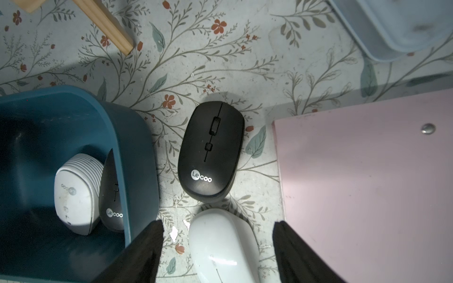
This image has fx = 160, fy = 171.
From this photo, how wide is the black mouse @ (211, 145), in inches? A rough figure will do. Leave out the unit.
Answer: 2
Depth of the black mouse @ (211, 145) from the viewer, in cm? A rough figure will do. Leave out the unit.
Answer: 15
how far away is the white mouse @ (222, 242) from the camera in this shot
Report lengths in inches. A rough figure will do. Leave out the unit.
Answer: 6
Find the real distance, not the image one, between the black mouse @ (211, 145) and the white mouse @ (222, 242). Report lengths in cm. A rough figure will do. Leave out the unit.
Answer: 9
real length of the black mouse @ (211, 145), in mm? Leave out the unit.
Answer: 93
